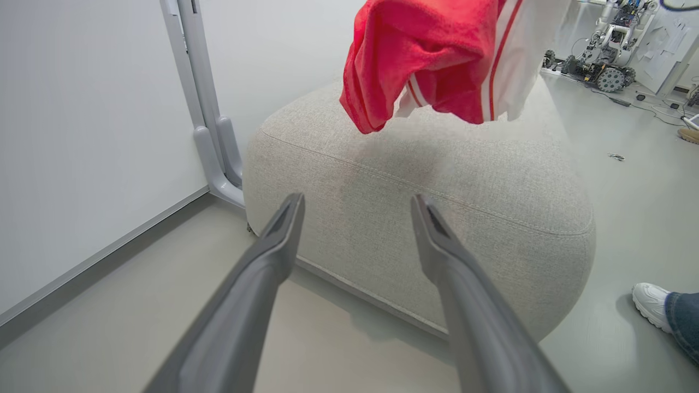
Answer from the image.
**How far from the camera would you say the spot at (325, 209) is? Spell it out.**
Four hundred millimetres.

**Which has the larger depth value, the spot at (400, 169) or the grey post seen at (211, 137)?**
The grey post seen at (211, 137).

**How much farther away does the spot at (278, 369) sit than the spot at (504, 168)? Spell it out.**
Eighty-six millimetres.

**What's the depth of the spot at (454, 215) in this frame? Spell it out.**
Three hundred thirty-three millimetres.

